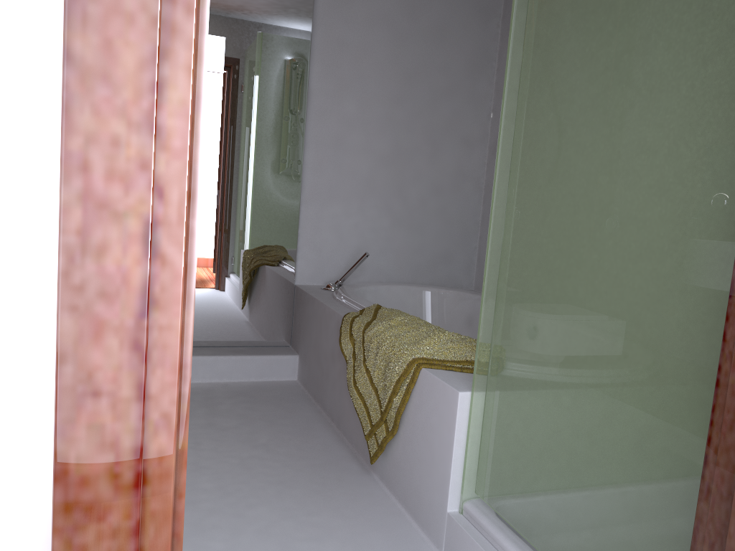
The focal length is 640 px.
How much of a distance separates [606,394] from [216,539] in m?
1.08

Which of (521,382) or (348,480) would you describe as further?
(348,480)

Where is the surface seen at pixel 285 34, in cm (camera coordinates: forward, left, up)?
(305, 39, 116)

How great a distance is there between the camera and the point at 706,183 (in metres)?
1.02

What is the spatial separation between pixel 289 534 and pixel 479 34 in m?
2.75

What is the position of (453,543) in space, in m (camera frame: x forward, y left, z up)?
(1.63, -0.22, -0.69)

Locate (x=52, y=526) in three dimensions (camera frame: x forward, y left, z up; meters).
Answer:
(0.44, 0.22, -0.17)

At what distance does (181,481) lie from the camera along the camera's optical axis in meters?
0.50

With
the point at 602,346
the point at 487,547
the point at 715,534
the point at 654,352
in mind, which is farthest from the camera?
the point at 487,547

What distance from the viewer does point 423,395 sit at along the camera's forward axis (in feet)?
5.98

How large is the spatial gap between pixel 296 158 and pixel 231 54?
56 centimetres

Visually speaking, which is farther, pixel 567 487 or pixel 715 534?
pixel 567 487

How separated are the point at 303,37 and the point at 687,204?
2430mm

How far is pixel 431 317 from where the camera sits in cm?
332

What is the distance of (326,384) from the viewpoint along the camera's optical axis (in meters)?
2.69

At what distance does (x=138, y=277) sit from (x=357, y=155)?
2921 mm

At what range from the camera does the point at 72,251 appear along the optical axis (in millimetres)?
419

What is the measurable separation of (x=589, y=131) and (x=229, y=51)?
7.06 ft

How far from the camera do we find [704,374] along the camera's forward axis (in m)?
1.01

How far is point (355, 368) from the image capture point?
2.21 m

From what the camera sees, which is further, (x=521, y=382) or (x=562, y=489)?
(x=521, y=382)

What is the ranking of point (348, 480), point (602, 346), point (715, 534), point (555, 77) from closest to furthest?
point (715, 534) < point (602, 346) < point (555, 77) < point (348, 480)

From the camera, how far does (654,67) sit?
113cm
